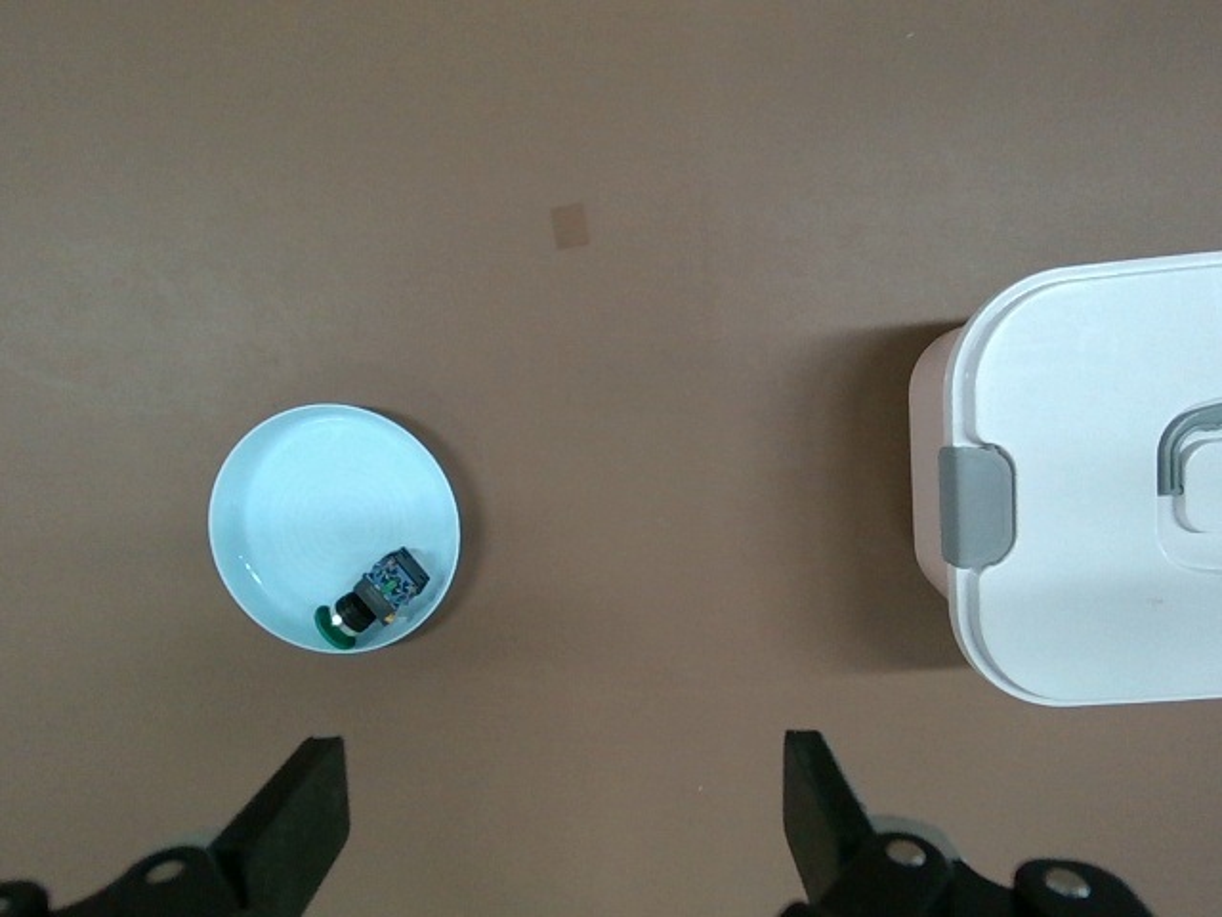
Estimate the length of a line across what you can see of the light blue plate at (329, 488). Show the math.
True size ≈ 18.6 cm
Opposite edges: (210, 529), (459, 529)
Size in pixels = 459 − 210 = 249 px
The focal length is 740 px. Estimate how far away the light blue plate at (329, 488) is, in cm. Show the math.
Distance = focal length × true size / size in pixels = 740 × 18.6 / 249 = 55.3 cm
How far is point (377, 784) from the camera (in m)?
0.582
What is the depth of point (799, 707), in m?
0.563
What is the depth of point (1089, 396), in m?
0.376
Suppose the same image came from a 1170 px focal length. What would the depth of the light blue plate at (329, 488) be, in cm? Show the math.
Distance = focal length × true size / size in pixels = 1170 × 18.6 / 249 = 87.4 cm
